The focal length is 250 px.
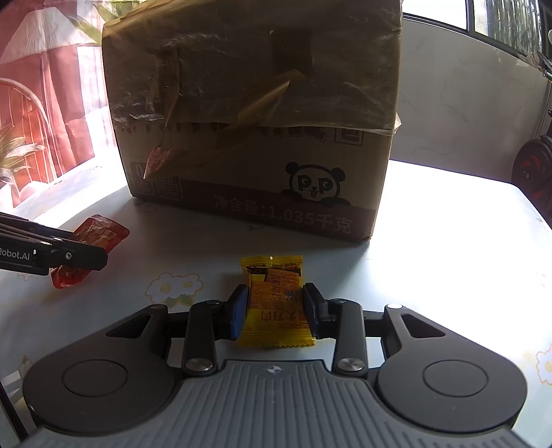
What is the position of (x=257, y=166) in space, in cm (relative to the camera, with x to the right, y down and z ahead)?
(-1.4, -4.9, 20.7)

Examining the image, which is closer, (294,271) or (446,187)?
(294,271)

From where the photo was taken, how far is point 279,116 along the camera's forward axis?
0.558 feet

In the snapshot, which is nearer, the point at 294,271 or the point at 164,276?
the point at 294,271

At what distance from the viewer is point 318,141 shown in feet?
0.581

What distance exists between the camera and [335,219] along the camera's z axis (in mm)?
208

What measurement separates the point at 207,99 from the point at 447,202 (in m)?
0.296

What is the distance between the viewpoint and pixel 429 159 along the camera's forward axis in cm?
132.2

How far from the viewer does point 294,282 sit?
147mm

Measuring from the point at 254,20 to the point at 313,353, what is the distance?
0.690 ft

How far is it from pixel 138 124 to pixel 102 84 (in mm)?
484

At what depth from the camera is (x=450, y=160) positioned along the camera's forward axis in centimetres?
127.5

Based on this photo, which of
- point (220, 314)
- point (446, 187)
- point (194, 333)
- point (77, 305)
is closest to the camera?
point (194, 333)

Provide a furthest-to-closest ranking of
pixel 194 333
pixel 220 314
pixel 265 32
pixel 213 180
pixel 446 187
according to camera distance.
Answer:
pixel 446 187 > pixel 213 180 > pixel 265 32 > pixel 220 314 > pixel 194 333

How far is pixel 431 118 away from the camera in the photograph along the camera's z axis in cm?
117.3

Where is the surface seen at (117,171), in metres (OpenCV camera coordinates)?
(-0.282, -0.101, 0.393)

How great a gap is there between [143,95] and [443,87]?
150.5cm

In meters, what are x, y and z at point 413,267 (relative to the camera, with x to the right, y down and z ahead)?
(0.113, 0.033, 0.187)

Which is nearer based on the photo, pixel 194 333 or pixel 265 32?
pixel 194 333

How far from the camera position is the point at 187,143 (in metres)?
0.208

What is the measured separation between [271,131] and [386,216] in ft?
0.487

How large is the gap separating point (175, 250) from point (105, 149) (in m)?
0.559

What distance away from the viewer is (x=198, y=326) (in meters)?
0.076
